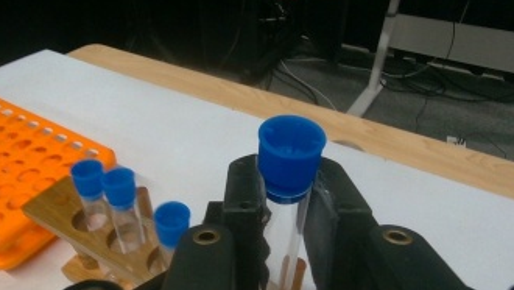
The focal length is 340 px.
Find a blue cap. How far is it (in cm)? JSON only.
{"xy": [172, 212], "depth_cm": 15.4}
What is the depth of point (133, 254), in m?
0.183
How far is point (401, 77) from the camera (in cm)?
180.6
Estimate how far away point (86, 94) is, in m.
0.482
